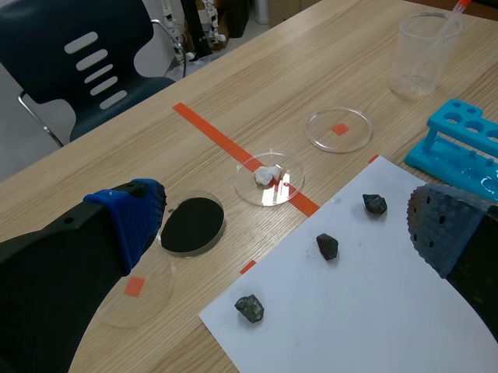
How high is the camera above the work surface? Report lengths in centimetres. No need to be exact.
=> The lens's height over the work surface is 31 centimetres.
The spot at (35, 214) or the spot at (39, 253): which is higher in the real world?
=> Of the spot at (35, 214) and the spot at (39, 253), the spot at (39, 253) is higher.
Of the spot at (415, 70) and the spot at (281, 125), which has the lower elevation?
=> The one that's lower is the spot at (281, 125).
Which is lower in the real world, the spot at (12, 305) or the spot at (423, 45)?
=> Of the spot at (12, 305) and the spot at (423, 45), the spot at (423, 45) is lower.
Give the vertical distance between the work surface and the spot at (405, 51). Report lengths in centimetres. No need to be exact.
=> Measured up from the work surface, the spot at (405, 51) is at 7 centimetres.
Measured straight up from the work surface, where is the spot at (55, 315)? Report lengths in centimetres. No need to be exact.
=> Relative to the work surface, the height of the spot at (55, 315) is 25 centimetres.
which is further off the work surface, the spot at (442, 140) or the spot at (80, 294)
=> The one that's higher is the spot at (80, 294).
